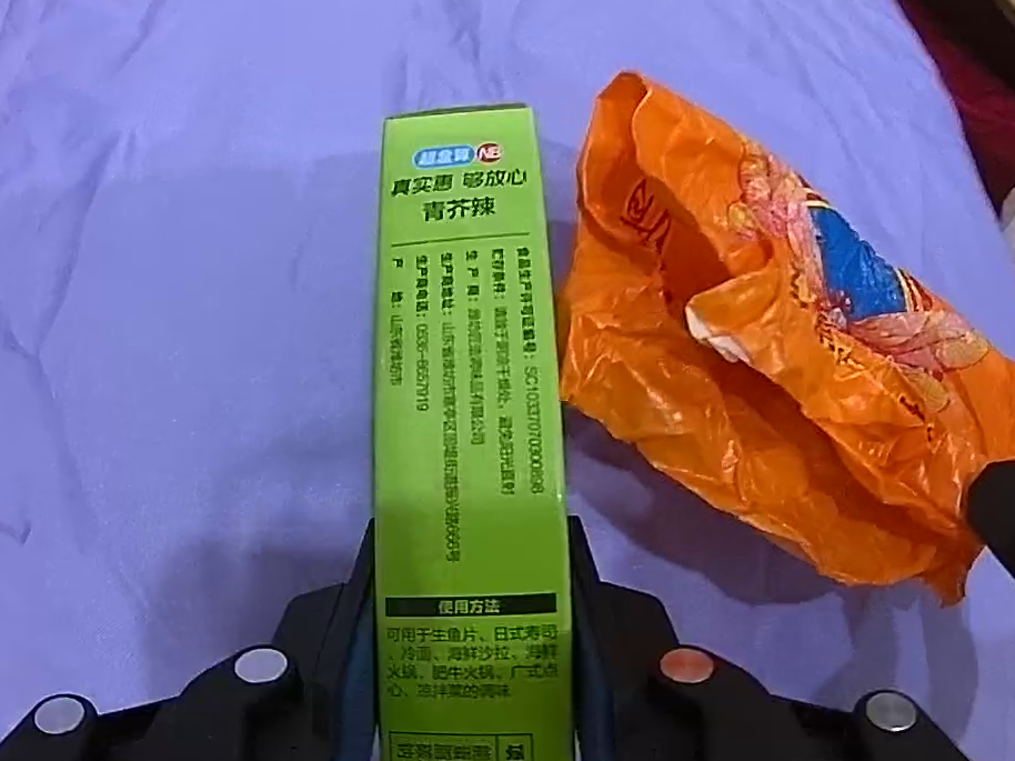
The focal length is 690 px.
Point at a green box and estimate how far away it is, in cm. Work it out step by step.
Position in the image: (470, 414)
Opposite edges: (375, 546), (566, 541)
Span in pixels = √((566 − 375)² + (546 − 541)²) = 191 px
Real span ≈ 2.7 cm
Distance from the camera = focal length × real span / span in pixels = 690 × 2.7 / 191 = 9.8 cm
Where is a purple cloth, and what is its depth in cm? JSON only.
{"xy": [137, 81], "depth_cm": 17.9}
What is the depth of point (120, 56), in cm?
18.3
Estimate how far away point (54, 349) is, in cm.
14.5
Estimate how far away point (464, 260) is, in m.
0.107
